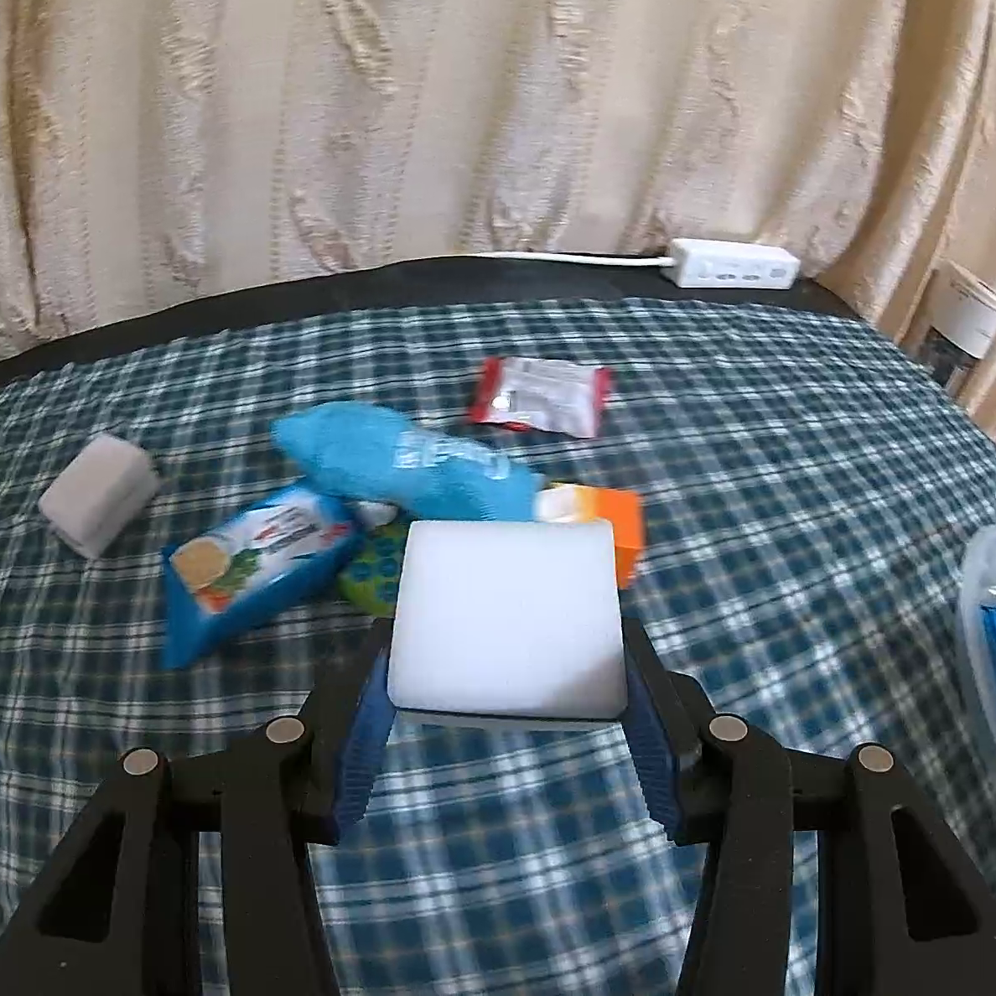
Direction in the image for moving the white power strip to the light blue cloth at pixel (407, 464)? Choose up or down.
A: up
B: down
B
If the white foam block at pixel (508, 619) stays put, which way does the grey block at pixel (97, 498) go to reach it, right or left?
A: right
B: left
A
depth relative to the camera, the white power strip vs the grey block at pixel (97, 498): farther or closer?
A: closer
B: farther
B
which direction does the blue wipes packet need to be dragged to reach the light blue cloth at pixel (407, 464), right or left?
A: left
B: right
B
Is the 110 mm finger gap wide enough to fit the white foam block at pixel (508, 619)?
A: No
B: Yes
B
